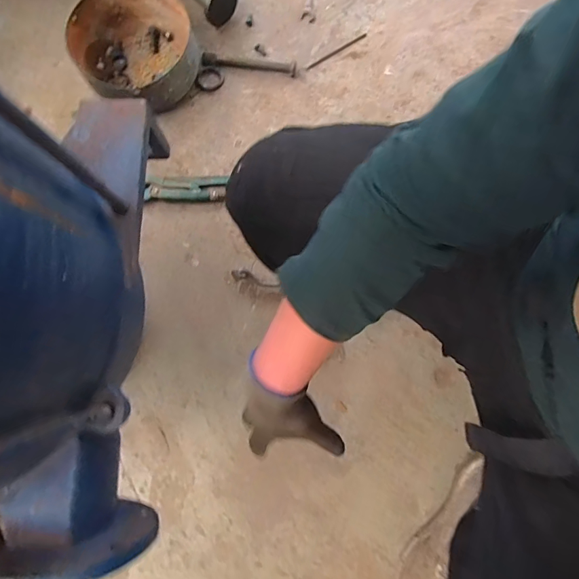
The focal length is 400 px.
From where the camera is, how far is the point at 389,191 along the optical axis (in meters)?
0.303

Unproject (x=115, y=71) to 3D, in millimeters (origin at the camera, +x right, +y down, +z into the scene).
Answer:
(-401, -501, 874)

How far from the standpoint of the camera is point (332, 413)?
0.808 m

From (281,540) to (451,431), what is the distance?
0.378m

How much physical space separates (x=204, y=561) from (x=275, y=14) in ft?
3.828

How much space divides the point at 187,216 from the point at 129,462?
49.7cm

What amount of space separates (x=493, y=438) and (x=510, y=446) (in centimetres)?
2.1

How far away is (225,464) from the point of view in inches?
31.05

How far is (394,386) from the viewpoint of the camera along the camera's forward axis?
0.815 m

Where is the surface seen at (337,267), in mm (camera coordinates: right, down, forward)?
(40, -20, 339)

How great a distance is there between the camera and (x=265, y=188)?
420mm

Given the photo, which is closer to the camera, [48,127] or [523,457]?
[523,457]

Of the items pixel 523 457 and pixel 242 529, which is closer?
pixel 523 457

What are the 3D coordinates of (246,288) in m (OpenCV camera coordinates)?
(-0.091, -0.004, 0.832)

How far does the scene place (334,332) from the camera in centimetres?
38.1

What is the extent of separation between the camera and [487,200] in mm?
265

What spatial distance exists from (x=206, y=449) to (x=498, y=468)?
0.539m

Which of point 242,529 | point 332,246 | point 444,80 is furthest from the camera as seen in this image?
point 444,80

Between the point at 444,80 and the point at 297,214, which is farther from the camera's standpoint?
the point at 444,80

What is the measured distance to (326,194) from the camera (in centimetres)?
40.5

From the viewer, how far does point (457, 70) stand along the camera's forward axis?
0.892m

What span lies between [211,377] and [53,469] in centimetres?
39.5

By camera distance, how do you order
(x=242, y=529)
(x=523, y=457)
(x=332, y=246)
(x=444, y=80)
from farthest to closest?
(x=444, y=80), (x=242, y=529), (x=523, y=457), (x=332, y=246)
